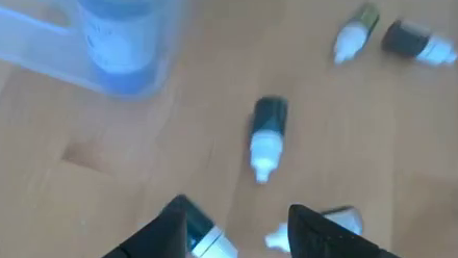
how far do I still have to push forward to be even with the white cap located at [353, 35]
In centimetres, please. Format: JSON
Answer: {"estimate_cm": 14}
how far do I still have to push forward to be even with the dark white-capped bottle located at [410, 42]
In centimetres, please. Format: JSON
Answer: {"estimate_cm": 15}
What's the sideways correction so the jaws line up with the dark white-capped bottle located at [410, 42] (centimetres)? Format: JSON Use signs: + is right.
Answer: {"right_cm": 13}
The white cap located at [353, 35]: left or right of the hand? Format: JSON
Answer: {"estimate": "right"}
